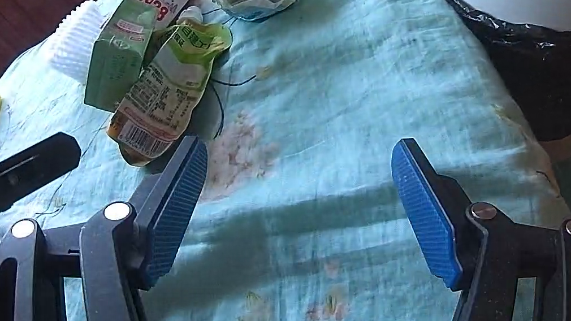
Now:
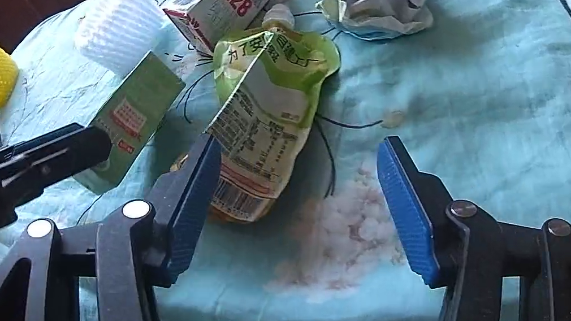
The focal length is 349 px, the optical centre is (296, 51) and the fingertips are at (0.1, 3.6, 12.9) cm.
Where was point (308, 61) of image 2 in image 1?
[209, 45]
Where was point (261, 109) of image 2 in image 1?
[169, 80]
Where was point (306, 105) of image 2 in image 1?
[204, 75]
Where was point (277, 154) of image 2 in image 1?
[182, 111]
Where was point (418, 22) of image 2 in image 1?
out of view
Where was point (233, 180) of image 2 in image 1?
[150, 132]
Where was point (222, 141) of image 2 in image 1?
[139, 101]
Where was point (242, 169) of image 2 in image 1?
[156, 123]
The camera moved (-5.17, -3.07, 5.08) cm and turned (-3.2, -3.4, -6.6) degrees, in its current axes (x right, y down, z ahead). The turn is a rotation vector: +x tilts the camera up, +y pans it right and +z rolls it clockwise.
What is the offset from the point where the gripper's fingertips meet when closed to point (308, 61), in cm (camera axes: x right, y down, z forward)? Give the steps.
In image 1: (209, 45)
Lens distortion: small
Corrected for the turn = (209, 45) rotated by (3.2, 3.4, 6.6) degrees = (233, 17)
Parallax in x = 233 - 308 = -75 px
Pixels from centre = 233 - 296 = -63 px
Depth = (focal length × move right - pixels from centre × move ahead) / parallax = (349 × (-5.17) - (-63) × 5.08) / (-75) = (-1804.33 - (-320.04)) / (-75) = -1484.29 / (-75) = 19.8 cm
Right of the camera = (x - centre x) × depth / focal length = (308 - 296) × 19.8 / 349 = 0.7 cm
Down from the camera = (y - centre y) × depth / focal length = (61 - 51) × 19.8 / 349 = 0.6 cm
Offset = (right, down, depth) - fingertips = (0.7, 0.6, 19.8) - (0.1, 3.6, 12.9) = (0.6, -3.0, 6.9) cm
Between the fingers? no
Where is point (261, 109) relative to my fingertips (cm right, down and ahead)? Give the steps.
In image 1: (169, 80)
Lens distortion: too large to triangulate
Depth by eye ≈ 16.2 cm
Right of the camera = (x - centre x) × depth / focal length = (261 - 296) × 16.2 / 349 = -1.6 cm
Down from the camera = (y - centre y) × depth / focal length = (109 - 51) × 16.2 / 349 = 2.7 cm
Offset = (right, down, depth) - fingertips = (-1.6, 2.7, 16.2) - (0.1, 3.6, 12.9) = (-1.7, -0.9, 3.3) cm
Between the fingers? no
